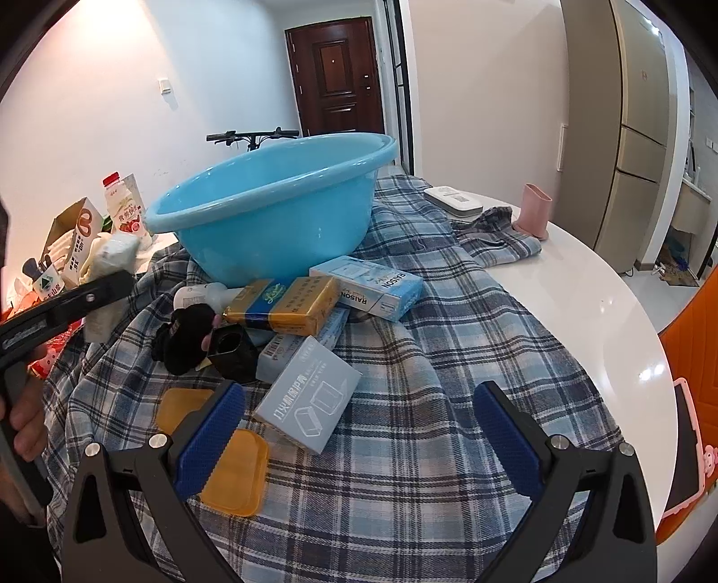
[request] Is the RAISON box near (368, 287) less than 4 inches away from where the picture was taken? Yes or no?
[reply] no
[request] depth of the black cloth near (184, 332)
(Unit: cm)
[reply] Looks like 20.0 centimetres.
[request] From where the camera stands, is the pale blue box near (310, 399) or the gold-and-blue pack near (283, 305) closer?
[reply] That would be the pale blue box.
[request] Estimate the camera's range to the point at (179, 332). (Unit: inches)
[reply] Roughly 7.9 inches.
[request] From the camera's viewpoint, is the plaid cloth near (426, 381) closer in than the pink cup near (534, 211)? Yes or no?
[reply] yes
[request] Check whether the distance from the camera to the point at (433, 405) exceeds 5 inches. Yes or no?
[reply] yes
